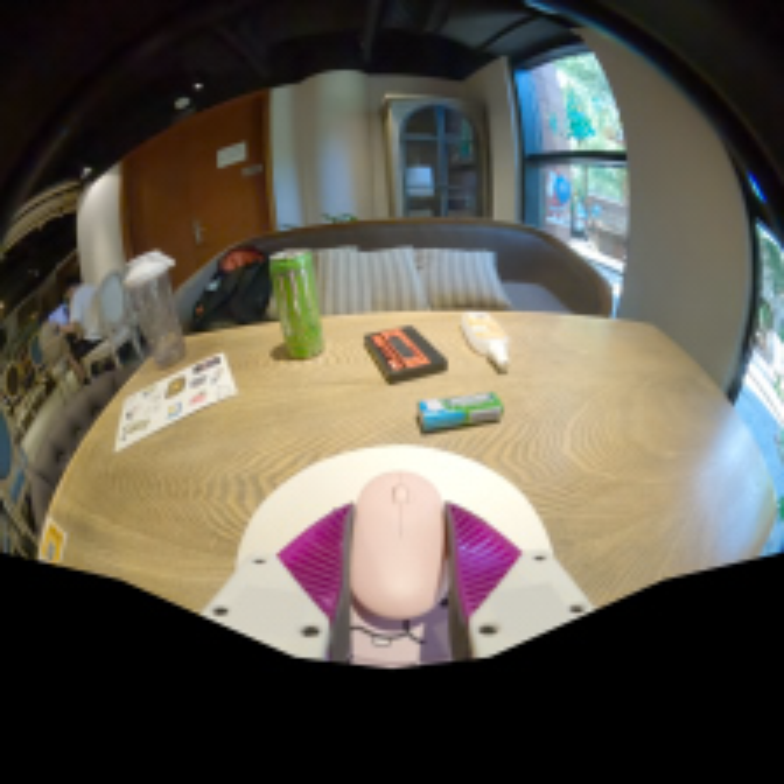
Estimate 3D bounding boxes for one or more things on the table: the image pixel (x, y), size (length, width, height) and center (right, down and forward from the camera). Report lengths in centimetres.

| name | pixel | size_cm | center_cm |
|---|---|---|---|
| blue green gum pack | [435, 414] | [8.7, 2.7, 2.2] | [6.8, 2.2, 29.8] |

